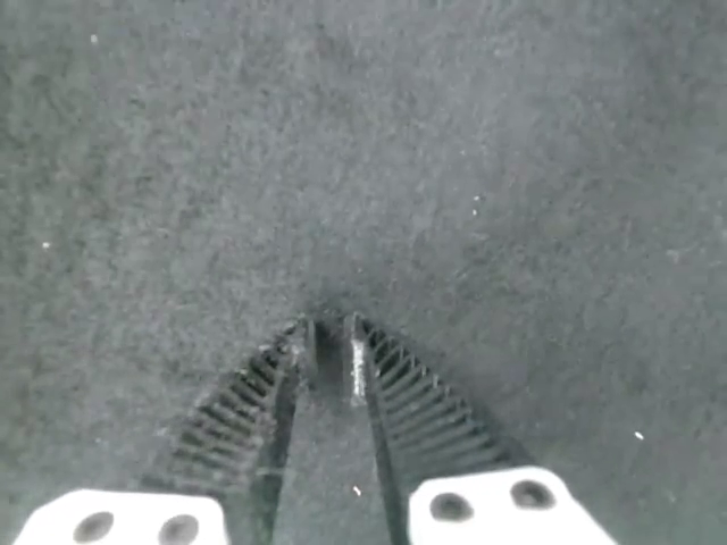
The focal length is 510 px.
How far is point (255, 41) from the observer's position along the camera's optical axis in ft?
0.377

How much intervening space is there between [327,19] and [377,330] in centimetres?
7.3

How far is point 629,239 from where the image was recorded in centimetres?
13.7

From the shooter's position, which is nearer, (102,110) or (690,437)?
(102,110)

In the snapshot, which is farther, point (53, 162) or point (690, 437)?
point (690, 437)

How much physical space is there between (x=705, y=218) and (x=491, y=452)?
9.6 cm

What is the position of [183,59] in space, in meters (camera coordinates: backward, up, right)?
(-0.114, 0.045, -0.038)

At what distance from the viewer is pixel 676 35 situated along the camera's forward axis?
0.121 metres

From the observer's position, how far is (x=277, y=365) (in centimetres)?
11.5

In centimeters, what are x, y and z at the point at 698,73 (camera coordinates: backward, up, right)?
(-12.4, 4.6, 8.2)

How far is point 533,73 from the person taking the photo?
123 millimetres

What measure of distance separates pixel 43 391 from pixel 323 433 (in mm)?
69

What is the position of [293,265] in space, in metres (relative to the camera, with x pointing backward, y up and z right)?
(-0.127, 0.000, -0.016)

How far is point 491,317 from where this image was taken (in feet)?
0.450

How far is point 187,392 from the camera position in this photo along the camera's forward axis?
0.428 feet

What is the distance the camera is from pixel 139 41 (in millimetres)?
113

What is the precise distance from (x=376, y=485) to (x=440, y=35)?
0.114 metres

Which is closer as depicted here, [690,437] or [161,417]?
[161,417]

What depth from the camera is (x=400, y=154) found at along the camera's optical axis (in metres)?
0.124

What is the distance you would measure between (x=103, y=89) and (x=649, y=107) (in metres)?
0.128
